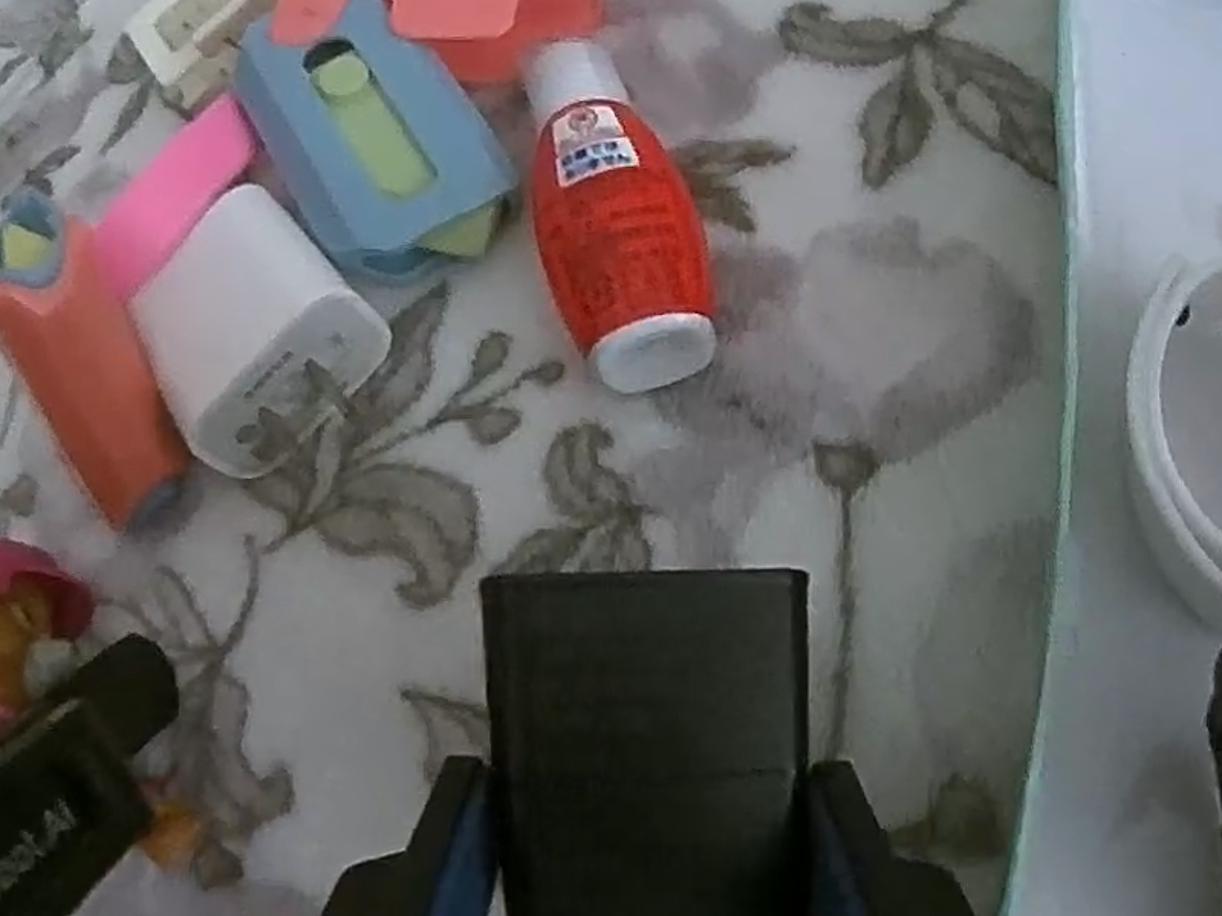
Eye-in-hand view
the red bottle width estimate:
27 mm
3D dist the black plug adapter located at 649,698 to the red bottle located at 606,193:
87 mm
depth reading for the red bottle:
150 mm
